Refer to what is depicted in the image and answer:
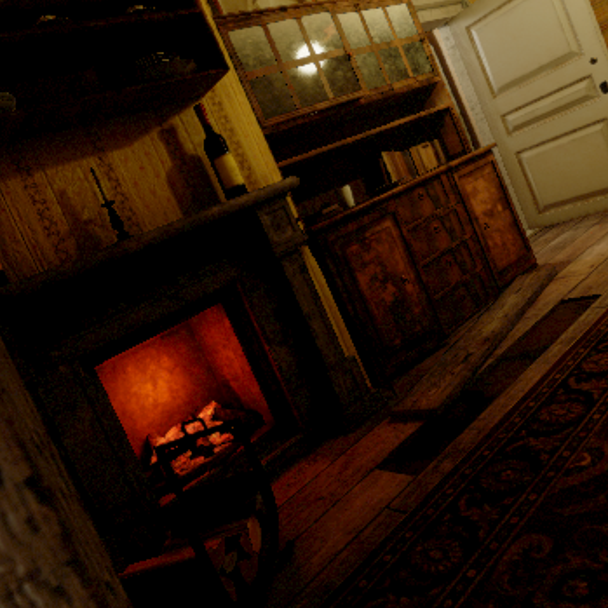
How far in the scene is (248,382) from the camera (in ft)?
9.17

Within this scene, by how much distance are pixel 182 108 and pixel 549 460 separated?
2.13 metres

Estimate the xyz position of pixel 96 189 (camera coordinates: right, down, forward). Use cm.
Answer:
(-89, -50, 232)

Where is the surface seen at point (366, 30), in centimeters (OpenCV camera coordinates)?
(41, -182, 361)

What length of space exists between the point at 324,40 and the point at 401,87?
700 mm

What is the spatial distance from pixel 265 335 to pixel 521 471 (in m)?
1.26

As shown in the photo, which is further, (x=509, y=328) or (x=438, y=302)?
(x=438, y=302)

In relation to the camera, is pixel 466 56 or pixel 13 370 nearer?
pixel 13 370

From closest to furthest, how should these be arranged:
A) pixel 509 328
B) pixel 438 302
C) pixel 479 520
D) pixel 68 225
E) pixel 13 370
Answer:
pixel 13 370 < pixel 479 520 < pixel 68 225 < pixel 509 328 < pixel 438 302

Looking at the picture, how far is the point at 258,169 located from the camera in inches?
111

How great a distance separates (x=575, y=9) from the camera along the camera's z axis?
14.1 ft

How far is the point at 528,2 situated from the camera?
14.8 feet

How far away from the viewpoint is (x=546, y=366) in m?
2.51

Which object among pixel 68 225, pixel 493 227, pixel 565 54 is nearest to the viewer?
pixel 68 225

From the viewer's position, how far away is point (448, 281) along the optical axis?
3565mm

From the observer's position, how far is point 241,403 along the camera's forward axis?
2.97 metres

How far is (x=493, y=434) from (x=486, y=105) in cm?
391

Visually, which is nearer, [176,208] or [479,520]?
[479,520]

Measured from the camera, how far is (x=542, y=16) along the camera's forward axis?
4472 mm

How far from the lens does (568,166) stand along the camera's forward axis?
15.9 ft

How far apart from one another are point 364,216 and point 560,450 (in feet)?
5.38

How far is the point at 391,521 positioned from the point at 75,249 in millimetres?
1579

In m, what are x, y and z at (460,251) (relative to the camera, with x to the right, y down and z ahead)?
(1.02, -0.35, 3.68)
